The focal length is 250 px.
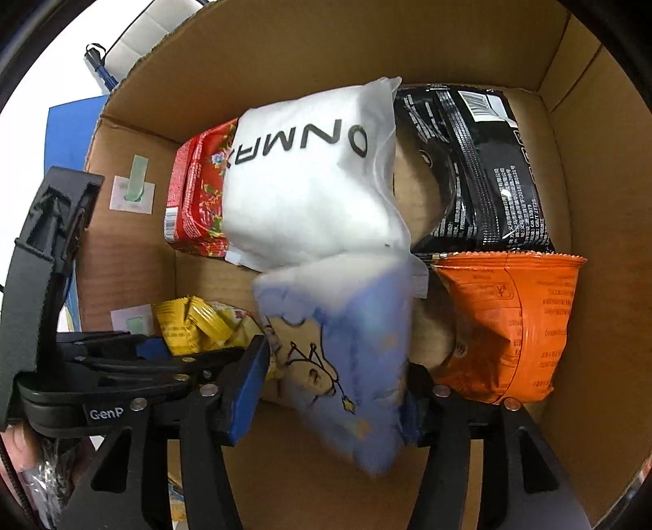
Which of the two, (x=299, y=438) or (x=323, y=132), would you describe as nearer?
(x=323, y=132)

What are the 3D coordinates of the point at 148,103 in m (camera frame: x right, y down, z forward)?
(-0.126, -0.125, 0.115)

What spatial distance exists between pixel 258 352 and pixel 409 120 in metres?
0.131

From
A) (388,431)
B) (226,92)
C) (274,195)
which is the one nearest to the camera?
(388,431)

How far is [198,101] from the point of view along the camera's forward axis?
0.129 m

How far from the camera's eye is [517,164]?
7.9cm

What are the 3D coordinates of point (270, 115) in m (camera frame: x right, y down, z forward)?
(-0.026, -0.080, 0.105)

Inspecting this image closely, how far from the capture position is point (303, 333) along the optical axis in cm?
9.3

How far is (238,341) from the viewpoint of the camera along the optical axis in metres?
0.147

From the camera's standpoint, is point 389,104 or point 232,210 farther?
point 232,210

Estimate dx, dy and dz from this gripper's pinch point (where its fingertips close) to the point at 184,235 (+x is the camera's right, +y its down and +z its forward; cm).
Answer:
(-9.6, -6.5, 2.4)

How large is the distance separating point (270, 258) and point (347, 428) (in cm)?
8.7

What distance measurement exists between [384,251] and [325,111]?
0.208ft

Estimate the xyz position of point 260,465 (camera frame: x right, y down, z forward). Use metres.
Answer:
(-0.035, 0.108, 0.111)

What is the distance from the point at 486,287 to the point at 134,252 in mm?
232

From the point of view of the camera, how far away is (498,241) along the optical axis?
0.282 ft

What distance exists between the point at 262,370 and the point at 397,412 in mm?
57

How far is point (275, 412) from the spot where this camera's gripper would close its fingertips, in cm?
8.2

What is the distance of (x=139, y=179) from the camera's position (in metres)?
0.157

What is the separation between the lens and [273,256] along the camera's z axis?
12.0 centimetres

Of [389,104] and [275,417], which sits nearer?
[389,104]

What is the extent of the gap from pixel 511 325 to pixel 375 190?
0.073 meters

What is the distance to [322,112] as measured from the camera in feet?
0.292

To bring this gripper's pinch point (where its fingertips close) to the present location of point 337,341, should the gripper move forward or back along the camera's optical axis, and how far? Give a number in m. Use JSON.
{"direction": "back", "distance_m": 0.046}

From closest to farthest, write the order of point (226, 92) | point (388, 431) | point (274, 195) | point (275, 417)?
point (388, 431), point (274, 195), point (226, 92), point (275, 417)

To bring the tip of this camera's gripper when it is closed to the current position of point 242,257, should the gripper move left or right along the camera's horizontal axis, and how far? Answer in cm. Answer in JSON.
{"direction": "left", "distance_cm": 4.8}

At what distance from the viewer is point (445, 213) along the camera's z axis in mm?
95
